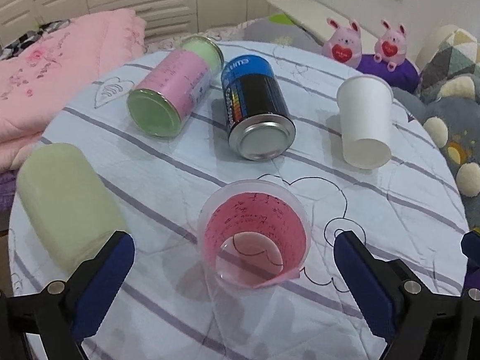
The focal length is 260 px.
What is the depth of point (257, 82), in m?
0.246
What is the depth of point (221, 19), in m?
1.778
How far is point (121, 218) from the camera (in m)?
0.178
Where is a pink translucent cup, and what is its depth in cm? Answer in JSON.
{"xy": [253, 232], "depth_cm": 20.8}
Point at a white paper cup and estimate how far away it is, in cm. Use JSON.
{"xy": [363, 97], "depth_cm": 24.0}
